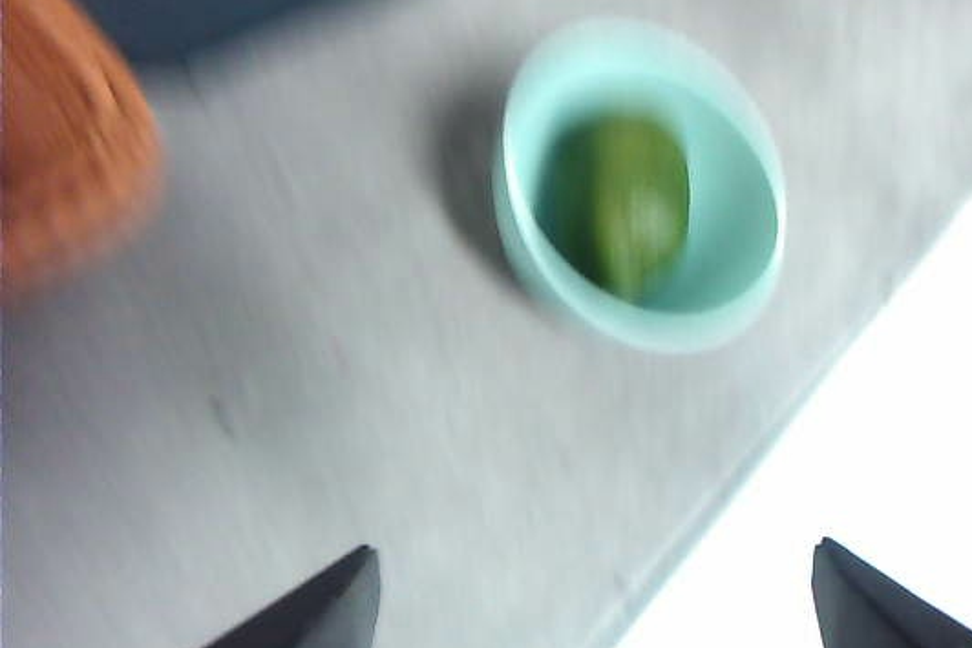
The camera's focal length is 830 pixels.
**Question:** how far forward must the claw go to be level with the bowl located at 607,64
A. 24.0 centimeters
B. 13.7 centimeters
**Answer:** A. 24.0 centimeters

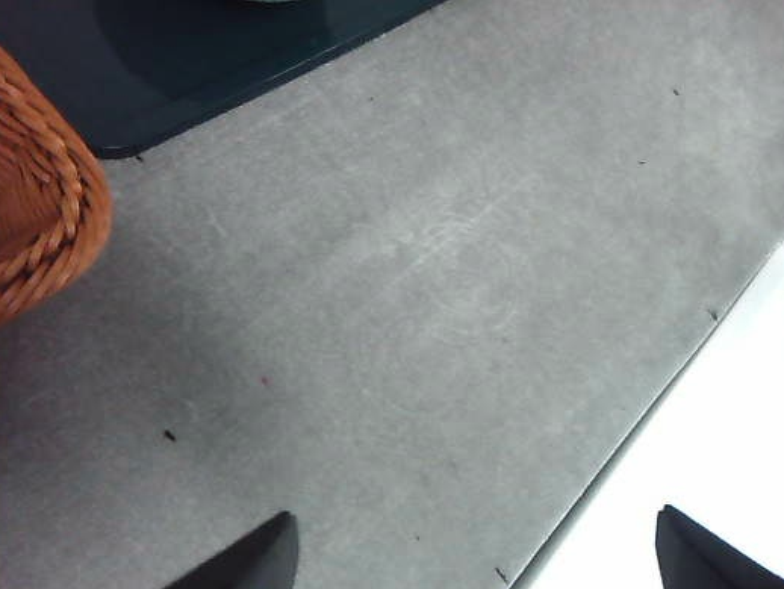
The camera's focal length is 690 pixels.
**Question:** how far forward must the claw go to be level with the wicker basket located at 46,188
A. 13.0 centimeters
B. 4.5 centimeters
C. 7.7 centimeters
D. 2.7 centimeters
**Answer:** A. 13.0 centimeters

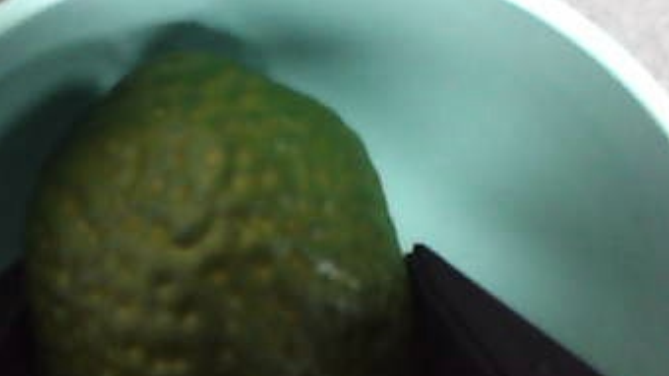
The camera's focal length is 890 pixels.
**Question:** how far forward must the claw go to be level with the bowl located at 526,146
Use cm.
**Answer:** 1.2 centimeters

